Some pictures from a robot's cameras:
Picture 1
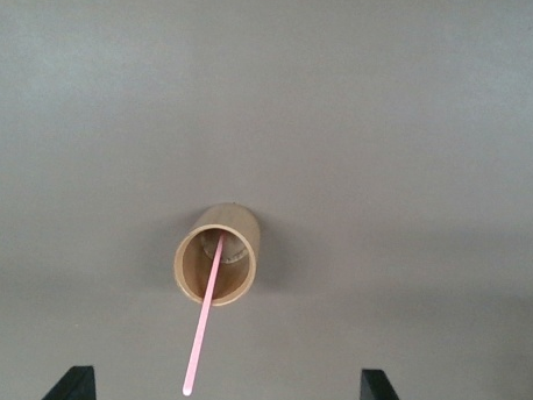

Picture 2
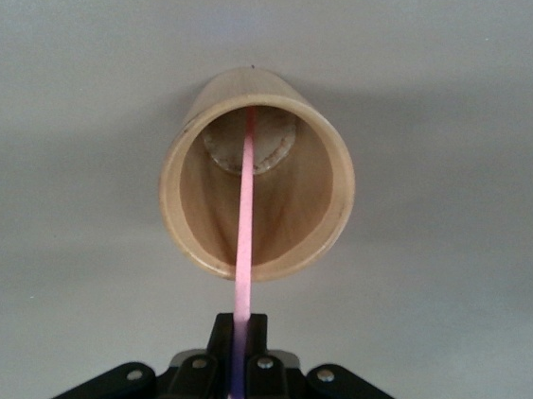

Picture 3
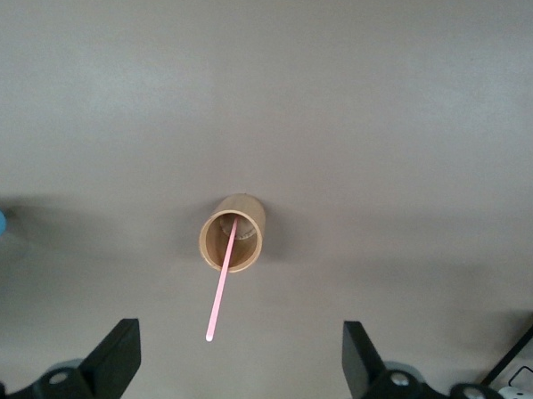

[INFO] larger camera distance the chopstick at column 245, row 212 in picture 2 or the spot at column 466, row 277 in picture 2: the spot at column 466, row 277 in picture 2
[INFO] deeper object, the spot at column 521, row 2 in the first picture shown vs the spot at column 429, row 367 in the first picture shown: the spot at column 429, row 367 in the first picture shown
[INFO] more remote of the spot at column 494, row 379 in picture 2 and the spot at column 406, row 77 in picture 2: the spot at column 494, row 379 in picture 2
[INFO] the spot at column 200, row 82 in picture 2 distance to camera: 247 mm
